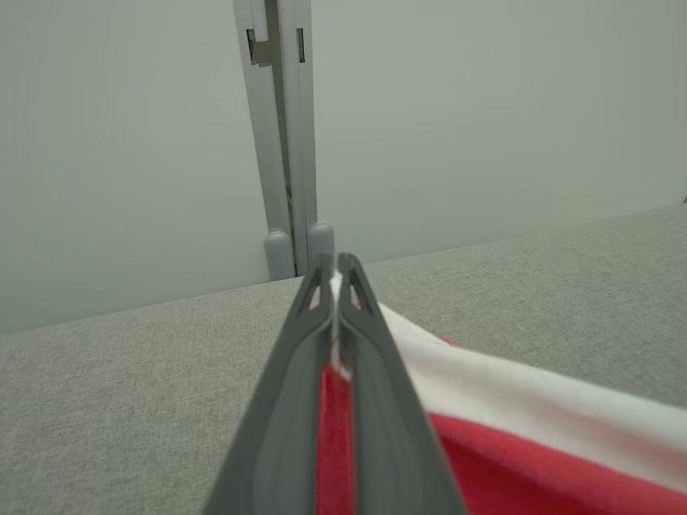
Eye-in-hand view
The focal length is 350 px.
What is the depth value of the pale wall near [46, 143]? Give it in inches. 14.0 inches
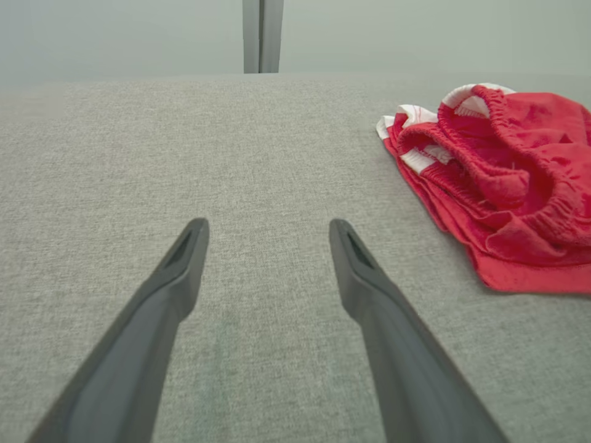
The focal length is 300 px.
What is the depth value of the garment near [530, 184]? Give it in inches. 6.6 inches
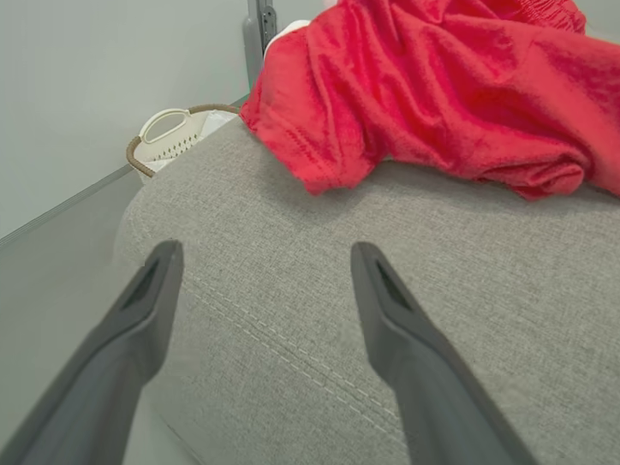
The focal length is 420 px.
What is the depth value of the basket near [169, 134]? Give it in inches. 29.0 inches
